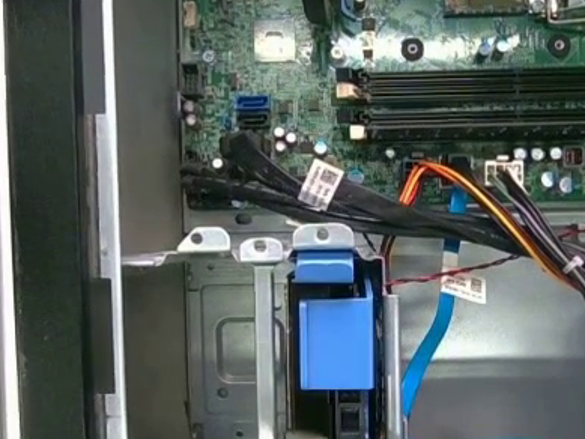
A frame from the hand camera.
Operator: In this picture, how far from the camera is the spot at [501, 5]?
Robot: 30.6cm
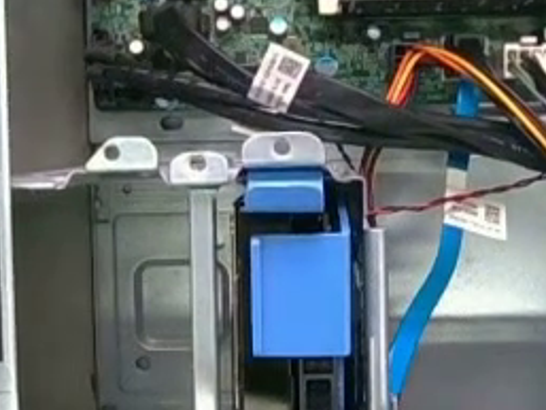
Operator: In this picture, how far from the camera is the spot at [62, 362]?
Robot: 28.1cm
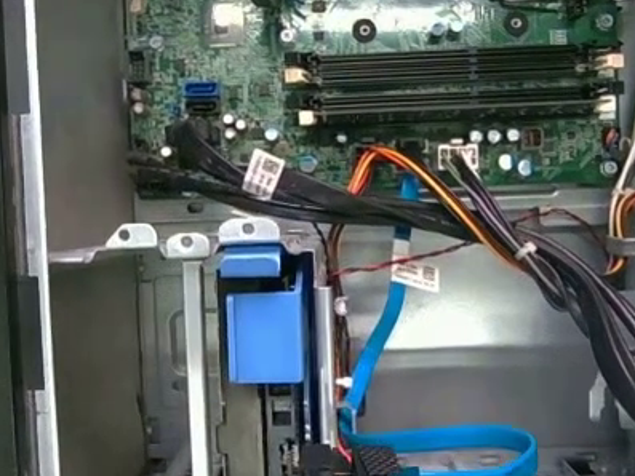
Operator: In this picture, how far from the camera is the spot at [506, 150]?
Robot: 31.7cm
